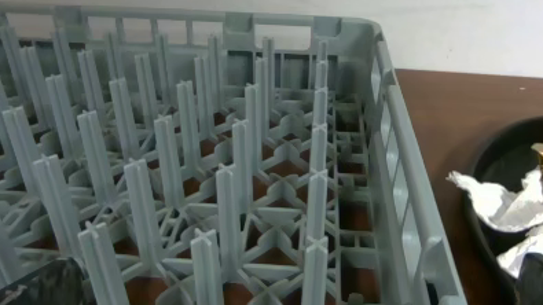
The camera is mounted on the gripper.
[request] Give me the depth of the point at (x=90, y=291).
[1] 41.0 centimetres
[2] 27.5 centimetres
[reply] [2] 27.5 centimetres
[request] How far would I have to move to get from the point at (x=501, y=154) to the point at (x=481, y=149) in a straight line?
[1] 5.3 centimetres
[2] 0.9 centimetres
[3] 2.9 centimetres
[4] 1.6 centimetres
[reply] [3] 2.9 centimetres
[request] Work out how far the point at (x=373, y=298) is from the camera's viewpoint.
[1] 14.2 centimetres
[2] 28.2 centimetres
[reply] [2] 28.2 centimetres
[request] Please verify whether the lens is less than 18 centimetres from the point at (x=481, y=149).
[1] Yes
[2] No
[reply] [2] No
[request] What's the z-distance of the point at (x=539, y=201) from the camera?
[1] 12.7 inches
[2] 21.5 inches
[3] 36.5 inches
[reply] [1] 12.7 inches
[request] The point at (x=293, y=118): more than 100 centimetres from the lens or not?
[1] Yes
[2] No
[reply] [2] No
